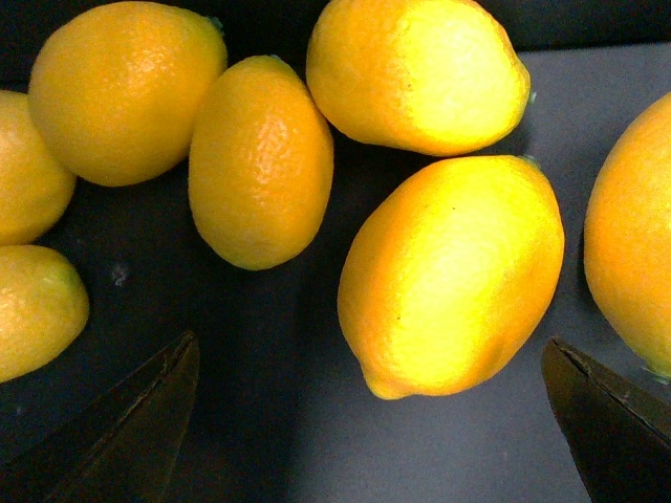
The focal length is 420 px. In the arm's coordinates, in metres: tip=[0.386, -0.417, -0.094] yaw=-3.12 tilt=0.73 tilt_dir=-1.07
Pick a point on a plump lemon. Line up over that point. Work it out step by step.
Plump lemon: at (450, 274)
Spot straight below the gripper: (390, 343)
Error right in the picture ≈ 0.016 m
Error up in the picture ≈ 0.020 m
Picture right, in the arm's axes = (cos(yaw), sin(yaw)) = (cos(-3.12), sin(-3.12)) = (-1.000, -0.022)
Picture up, in the arm's axes = (-sin(yaw), cos(yaw)) = (0.022, -1.000)
Move = error right × picture right + error up × picture up = 0.016 × (-1.000, -0.022) + 0.020 × (0.022, -1.000) = (-0.016, -0.020) m
New position = tip + move = (0.386, -0.417) + (-0.016, -0.020) = (0.370, -0.437) m
Length of the move = √((-0.016)² + (-0.020)²) = 0.026 m
Lined up before moving (within 0.02 m)? 0.026 ≥ 0.02, so no
